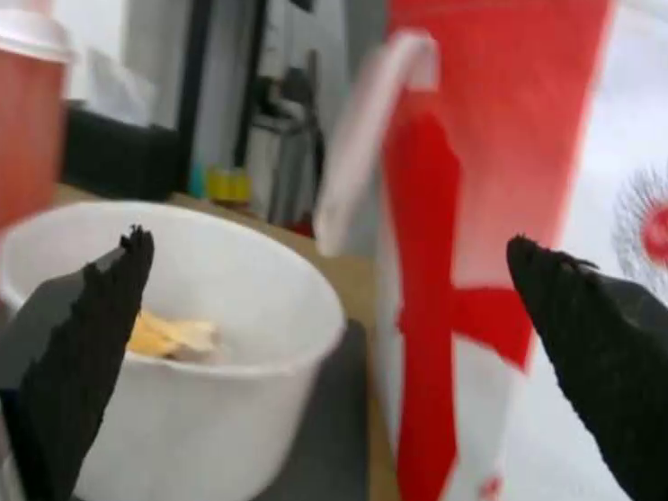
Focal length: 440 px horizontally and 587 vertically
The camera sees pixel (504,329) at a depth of 21.0 centimeters.
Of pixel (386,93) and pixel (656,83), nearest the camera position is pixel (656,83).
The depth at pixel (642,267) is 19.8 centimeters.
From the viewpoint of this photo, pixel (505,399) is 20.9 centimeters away.
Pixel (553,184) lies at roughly 20.0 centimeters from the camera.
